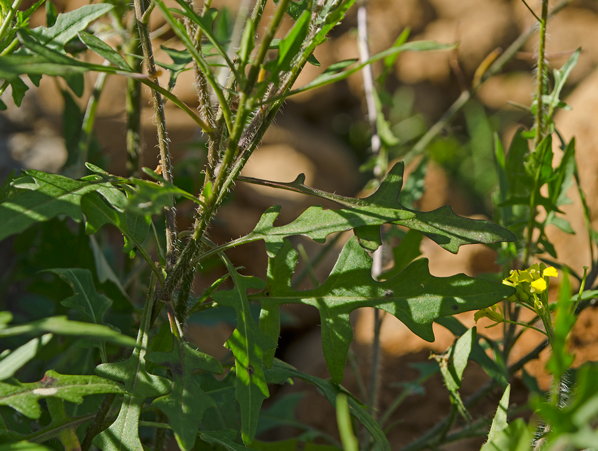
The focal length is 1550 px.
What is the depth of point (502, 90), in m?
2.253
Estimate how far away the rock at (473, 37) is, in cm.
219.5
